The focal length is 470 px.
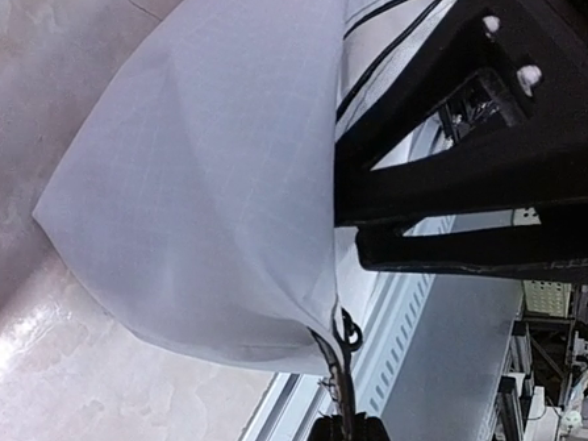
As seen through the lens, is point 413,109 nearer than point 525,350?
Yes

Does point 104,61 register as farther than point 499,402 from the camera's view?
No

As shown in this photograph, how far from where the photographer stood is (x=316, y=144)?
104 millimetres

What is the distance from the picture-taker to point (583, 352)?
286.4cm

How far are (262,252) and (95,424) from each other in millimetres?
109

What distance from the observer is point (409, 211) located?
0.352 feet

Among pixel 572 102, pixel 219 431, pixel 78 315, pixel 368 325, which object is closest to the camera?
pixel 572 102

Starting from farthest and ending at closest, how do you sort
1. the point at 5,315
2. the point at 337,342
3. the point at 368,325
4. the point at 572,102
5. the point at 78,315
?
the point at 368,325
the point at 78,315
the point at 5,315
the point at 337,342
the point at 572,102

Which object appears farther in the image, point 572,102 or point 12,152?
point 12,152

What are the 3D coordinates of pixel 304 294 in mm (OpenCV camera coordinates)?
(2, 16, 99)

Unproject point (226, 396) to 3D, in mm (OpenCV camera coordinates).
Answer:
(-32, 82, 206)

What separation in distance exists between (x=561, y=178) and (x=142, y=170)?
0.103 meters

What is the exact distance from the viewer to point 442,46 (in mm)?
107

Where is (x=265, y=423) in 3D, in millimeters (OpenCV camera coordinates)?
(-17, 105, 227)

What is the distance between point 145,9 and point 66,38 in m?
0.038

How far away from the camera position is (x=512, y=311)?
28.68 inches

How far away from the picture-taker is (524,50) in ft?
0.290

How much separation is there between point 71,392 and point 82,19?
130 millimetres

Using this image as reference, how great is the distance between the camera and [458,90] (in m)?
0.116

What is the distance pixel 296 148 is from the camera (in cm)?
10.4

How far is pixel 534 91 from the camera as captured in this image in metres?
0.085

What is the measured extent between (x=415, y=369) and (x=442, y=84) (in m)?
0.317

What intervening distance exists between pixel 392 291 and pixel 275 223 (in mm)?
252
